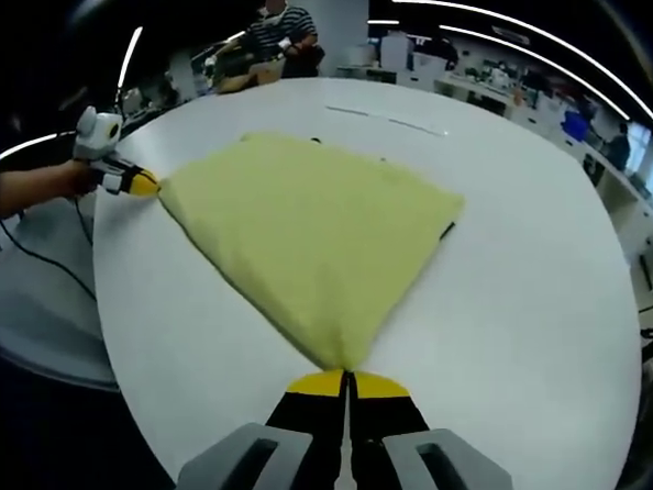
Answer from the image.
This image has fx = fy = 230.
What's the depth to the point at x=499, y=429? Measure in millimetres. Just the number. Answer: 76
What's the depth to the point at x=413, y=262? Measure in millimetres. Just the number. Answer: 159
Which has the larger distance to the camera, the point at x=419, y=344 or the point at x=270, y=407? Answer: point at x=419, y=344
